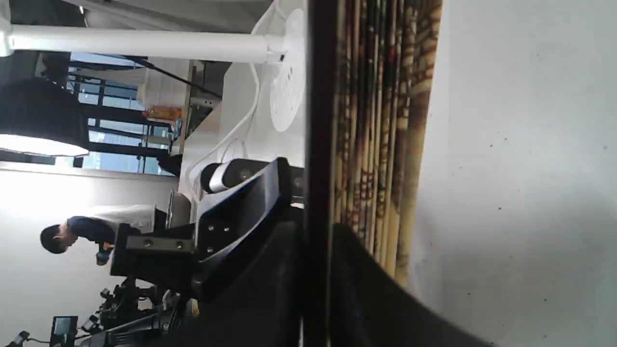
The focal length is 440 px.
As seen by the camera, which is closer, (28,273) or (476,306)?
(476,306)

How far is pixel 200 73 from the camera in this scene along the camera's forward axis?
8.093 feet

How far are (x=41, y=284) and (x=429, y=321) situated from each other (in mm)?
3693

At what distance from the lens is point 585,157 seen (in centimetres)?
18.2

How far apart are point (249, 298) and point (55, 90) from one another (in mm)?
3517

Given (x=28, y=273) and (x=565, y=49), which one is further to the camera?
(x=28, y=273)

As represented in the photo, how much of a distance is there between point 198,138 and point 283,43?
119.5 cm

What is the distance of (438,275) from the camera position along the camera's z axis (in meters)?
0.262

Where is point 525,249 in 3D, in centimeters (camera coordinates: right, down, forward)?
(9.9, 4.7, 20.5)

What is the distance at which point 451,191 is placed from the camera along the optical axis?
0.258 meters

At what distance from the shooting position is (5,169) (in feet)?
10.593

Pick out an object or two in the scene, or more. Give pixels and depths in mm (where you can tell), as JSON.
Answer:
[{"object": "dark maroon outer guard", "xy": [318, 145], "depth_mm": 90}, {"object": "person", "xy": [76, 232]}]

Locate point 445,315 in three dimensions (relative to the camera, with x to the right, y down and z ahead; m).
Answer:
(0.076, 0.096, 0.253)

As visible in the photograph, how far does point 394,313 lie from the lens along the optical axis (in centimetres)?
7.1

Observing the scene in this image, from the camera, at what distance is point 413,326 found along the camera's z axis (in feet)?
0.219

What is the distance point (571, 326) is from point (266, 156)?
51.7 centimetres

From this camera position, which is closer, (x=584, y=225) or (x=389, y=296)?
(x=389, y=296)

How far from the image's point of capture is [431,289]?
0.873 feet
